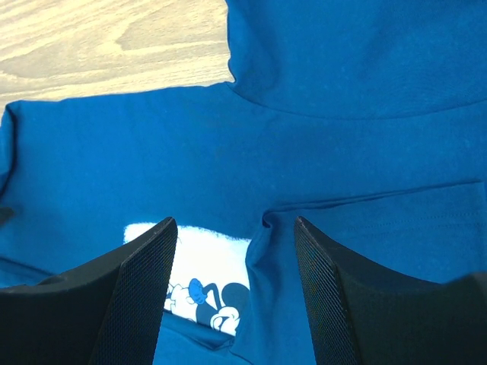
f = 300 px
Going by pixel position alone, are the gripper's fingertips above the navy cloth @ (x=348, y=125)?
No.
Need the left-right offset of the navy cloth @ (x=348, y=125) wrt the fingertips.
Right: 7.6 centimetres.
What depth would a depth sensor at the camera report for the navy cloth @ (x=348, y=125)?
20.0 centimetres.
